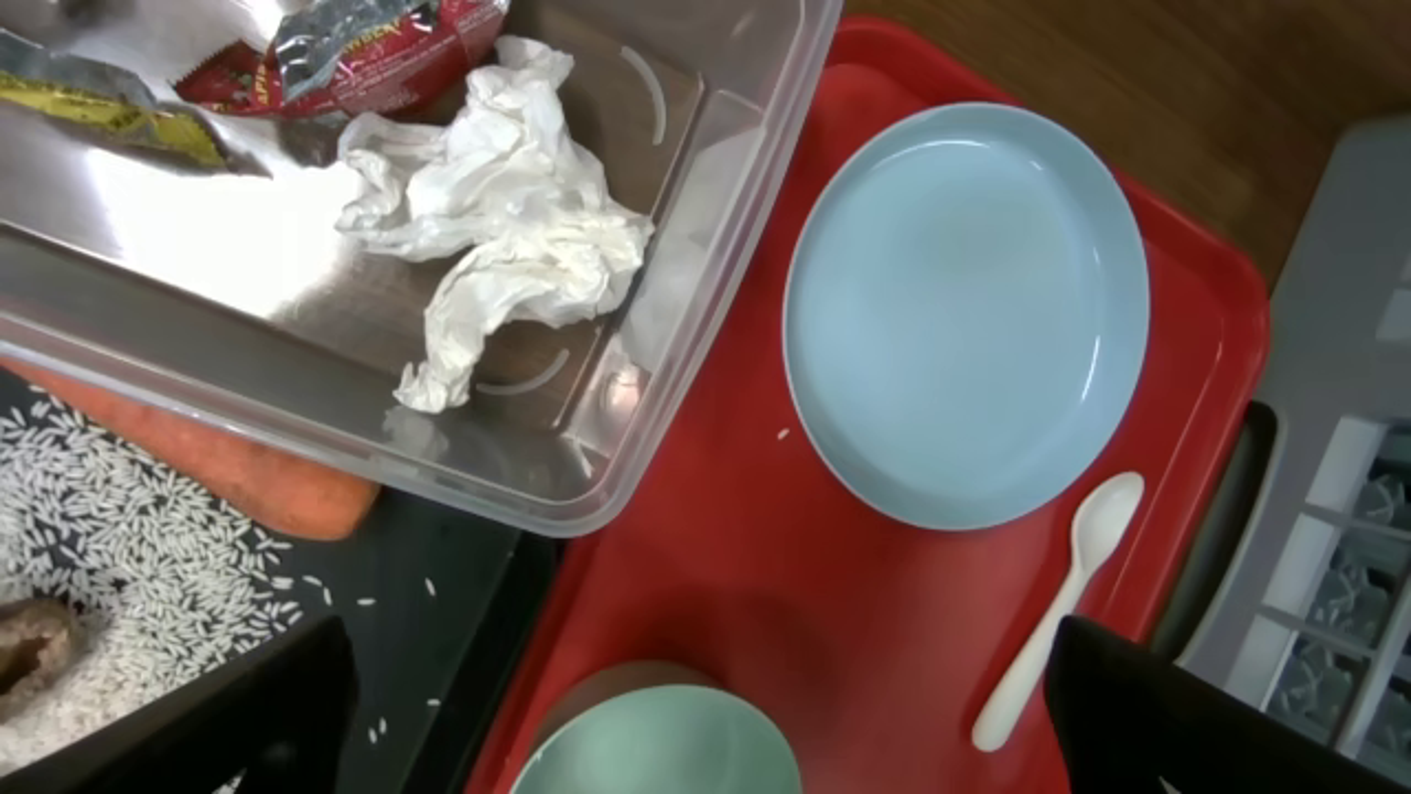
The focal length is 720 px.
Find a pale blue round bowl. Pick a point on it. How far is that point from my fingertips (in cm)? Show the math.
Where the fingertips would meet: pixel (699, 652), depth ≈ 9.5 cm
Pale blue round bowl: pixel (966, 305), depth ≈ 33.0 cm
Forward = object depth − fingertip depth = 33.0 − 9.5 = 23.5 cm
Right of the fingertips ≈ 12.1 cm
Down from the fingertips ≈ -7.7 cm
Total distance = √(forward² + right² + down²) = √(23.5² + 12.1² + (-7.7)²) = 27.5 cm
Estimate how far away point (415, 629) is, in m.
0.280
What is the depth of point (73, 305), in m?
0.192
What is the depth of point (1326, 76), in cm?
37.7
